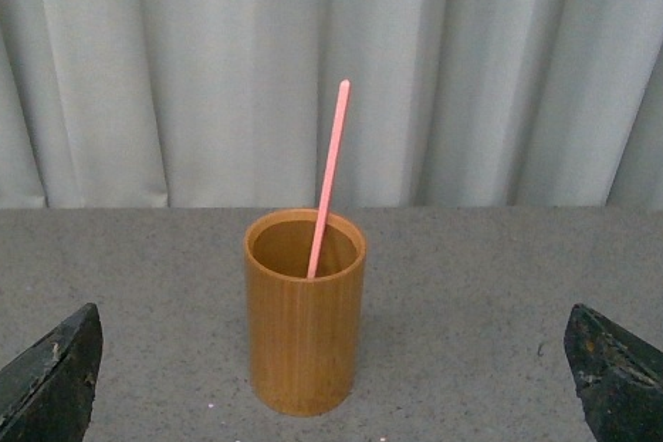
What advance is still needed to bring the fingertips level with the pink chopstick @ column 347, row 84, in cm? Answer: 30.7cm or so.
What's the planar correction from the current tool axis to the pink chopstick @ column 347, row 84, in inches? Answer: Move the gripper 1.6in right and 2.5in down.
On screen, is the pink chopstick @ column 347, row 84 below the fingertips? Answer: No.
